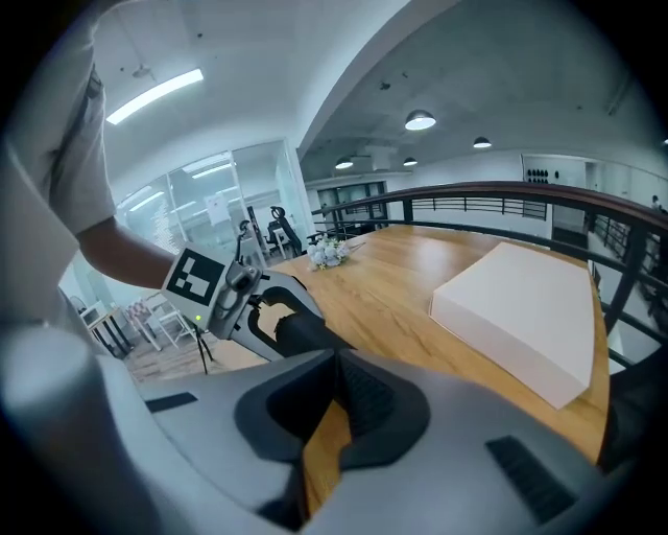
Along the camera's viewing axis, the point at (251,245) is 251 cm out.
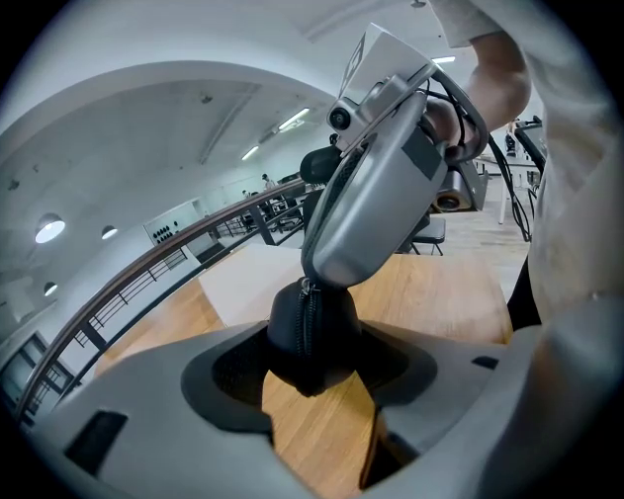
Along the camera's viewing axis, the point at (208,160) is 397 cm out.
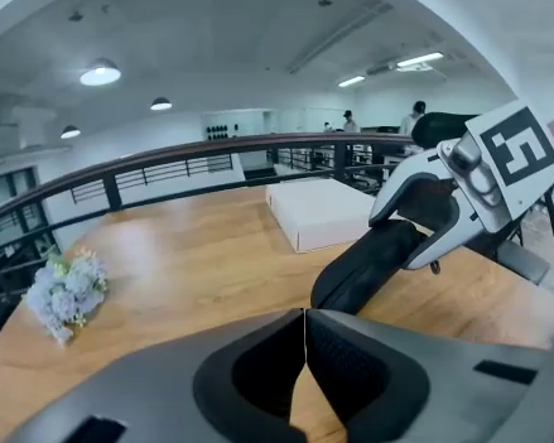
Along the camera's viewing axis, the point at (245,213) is 57 cm out.
